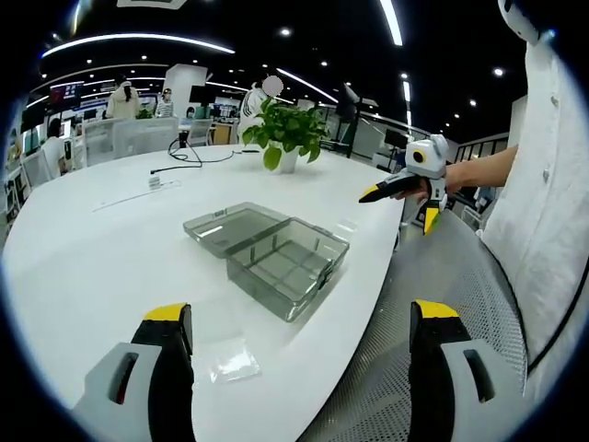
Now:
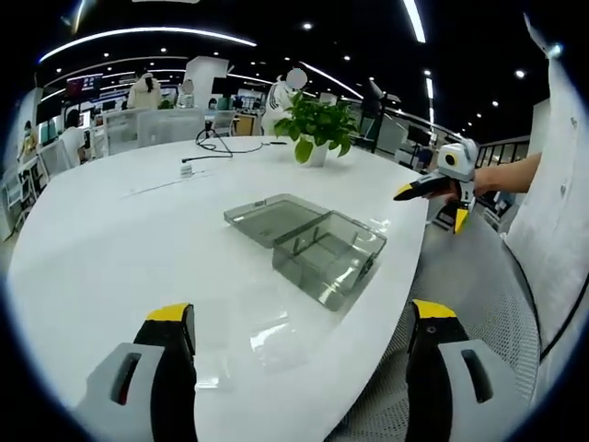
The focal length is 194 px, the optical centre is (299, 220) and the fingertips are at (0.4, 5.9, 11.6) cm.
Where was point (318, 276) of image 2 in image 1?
[273, 287]
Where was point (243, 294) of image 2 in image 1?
[199, 305]
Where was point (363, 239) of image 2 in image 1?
[326, 246]
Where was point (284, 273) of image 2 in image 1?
[239, 283]
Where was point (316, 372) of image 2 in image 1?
[271, 385]
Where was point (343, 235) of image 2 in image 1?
[305, 242]
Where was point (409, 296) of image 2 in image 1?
[378, 304]
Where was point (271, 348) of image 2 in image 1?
[224, 361]
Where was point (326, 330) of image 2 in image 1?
[281, 341]
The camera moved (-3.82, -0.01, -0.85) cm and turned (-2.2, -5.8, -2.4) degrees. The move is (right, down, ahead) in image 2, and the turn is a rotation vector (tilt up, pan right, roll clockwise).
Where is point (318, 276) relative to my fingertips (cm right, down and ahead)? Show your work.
Match in image 1: (273, 287)
Lens distortion: too large to triangulate
Depth ≈ 21.3 cm
Right of the camera ≈ 2.2 cm
Down from the camera ≈ 6.4 cm
From the fingertips = (right, down, depth) − fingertips = (2.2, 6.4, 21.3) − (0.4, 5.9, 11.6) = (1.8, 0.5, 9.7) cm
If I closed now, would that point be between the fingertips? no
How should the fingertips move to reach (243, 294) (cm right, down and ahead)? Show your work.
Match in image 1: (199, 305)
Lens distortion: too large to triangulate
Depth ≈ 22.4 cm
Right of the camera ≈ -7.0 cm
Down from the camera ≈ 9.3 cm
From the fingertips = (right, down, depth) − fingertips = (-7.0, 9.3, 22.4) − (0.4, 5.9, 11.6) = (-7.4, 3.4, 10.8) cm
If I closed now, would that point be between the fingertips? no
